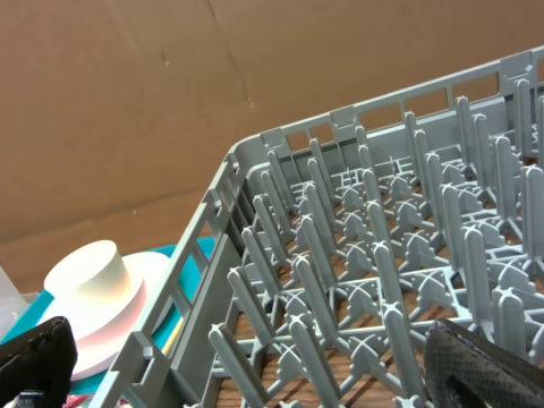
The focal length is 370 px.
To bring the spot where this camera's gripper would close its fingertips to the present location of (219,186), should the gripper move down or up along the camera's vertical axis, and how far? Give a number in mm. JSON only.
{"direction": "up", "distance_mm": 54}

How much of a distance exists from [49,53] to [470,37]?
0.644 metres

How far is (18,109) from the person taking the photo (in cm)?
65.5

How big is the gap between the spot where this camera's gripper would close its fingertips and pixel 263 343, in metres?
0.222

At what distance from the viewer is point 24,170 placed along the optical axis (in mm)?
733

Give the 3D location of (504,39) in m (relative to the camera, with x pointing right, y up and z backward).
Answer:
(0.307, 0.218, -0.501)

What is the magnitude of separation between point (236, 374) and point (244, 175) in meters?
0.292

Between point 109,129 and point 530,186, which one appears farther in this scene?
point 109,129

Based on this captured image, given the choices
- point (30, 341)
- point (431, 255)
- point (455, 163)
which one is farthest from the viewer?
point (455, 163)

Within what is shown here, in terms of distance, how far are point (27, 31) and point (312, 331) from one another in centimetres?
65.6

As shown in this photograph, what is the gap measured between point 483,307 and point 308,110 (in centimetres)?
40.7

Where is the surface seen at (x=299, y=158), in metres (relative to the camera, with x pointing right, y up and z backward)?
(0.036, 0.062, -0.498)

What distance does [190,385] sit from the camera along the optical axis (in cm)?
26.3

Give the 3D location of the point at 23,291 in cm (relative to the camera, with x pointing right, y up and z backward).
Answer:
(-41.4, -14.6, -58.2)

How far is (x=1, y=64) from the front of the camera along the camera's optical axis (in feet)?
1.998

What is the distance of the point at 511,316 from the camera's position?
20.4 centimetres

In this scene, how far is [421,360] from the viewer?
260 mm

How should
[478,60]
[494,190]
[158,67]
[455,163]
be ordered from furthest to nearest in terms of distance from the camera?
1. [158,67]
2. [478,60]
3. [455,163]
4. [494,190]

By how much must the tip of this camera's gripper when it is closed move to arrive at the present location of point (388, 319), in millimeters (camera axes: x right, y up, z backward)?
(67, -26, -102)

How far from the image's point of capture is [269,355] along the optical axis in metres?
0.307

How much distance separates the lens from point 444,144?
45.7 centimetres

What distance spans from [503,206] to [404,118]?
0.533 ft

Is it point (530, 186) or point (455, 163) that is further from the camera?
point (455, 163)

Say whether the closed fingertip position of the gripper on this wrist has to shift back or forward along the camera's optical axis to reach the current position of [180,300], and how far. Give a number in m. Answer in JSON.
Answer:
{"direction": "forward", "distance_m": 0.194}

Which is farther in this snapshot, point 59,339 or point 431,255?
point 431,255

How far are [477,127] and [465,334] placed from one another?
32.0cm

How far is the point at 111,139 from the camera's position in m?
0.664
